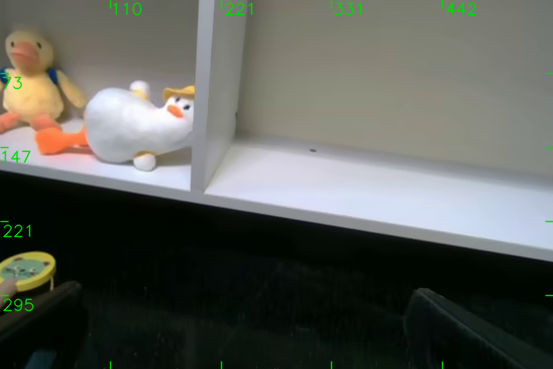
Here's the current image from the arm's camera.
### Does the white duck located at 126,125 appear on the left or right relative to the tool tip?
Left.

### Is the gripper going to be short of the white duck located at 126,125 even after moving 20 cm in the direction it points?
Yes.

